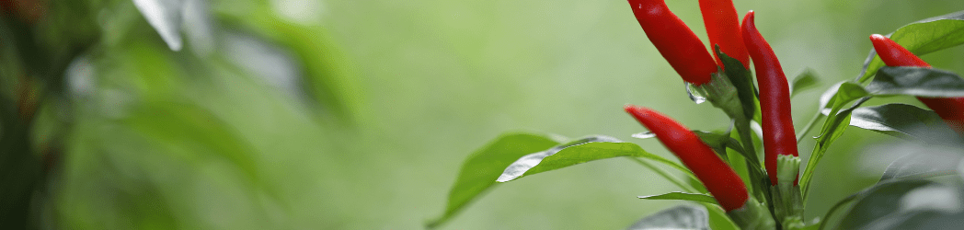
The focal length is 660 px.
The width of the red chili pepper at (770, 97) is 0.8 cm.
The distance between the lens and the red chili pepper at (770, 97) is 19.6 cm.
